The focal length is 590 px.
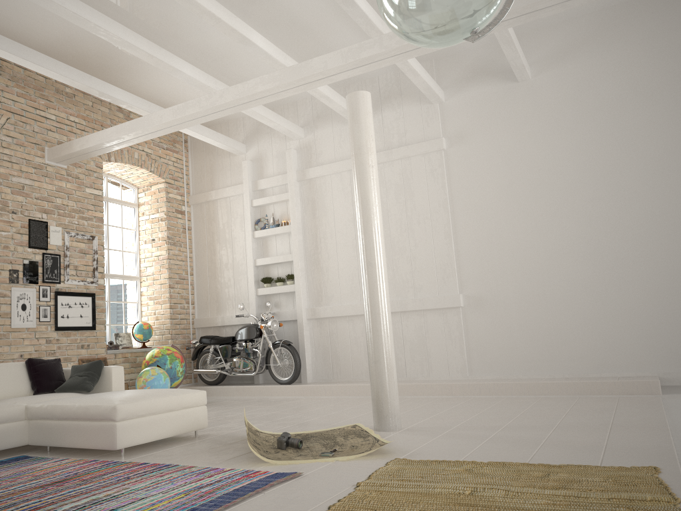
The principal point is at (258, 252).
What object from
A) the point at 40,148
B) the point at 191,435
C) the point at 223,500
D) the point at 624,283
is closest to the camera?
the point at 223,500

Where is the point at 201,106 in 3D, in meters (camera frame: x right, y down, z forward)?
(-0.65, -1.67, 6.81)

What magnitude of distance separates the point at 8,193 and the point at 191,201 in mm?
3729

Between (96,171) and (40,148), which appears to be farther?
(96,171)

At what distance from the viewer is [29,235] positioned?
782 cm

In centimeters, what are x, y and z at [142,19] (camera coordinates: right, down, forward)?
(-141, -282, 720)

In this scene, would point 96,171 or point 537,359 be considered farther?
point 96,171

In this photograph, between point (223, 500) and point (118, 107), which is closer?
point (223, 500)

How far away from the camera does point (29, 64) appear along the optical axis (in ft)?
22.1

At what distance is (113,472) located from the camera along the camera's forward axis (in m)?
4.03

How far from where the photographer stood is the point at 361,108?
555 cm

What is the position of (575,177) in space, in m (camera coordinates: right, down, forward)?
(4.03, -0.96, 7.55)

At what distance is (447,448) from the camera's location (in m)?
4.20

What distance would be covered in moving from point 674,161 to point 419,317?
3593 millimetres

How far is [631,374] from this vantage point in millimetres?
6972

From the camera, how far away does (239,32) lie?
633cm

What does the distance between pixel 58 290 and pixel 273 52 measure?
4261 millimetres

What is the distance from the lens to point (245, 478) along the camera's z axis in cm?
364

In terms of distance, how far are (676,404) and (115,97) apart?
23.7 ft

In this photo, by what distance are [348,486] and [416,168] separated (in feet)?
20.4

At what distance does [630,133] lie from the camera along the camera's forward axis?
23.8 ft

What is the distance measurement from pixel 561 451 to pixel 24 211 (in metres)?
6.70

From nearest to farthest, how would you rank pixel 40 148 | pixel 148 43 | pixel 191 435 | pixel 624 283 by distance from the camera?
pixel 191 435
pixel 148 43
pixel 624 283
pixel 40 148
